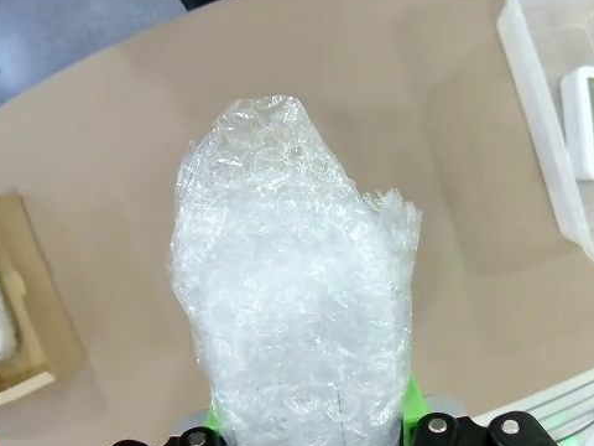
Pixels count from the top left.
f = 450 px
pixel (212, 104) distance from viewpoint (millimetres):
513
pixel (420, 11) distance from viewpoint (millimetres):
490
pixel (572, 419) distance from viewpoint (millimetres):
636
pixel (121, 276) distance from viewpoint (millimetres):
533
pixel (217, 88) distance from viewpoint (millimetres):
512
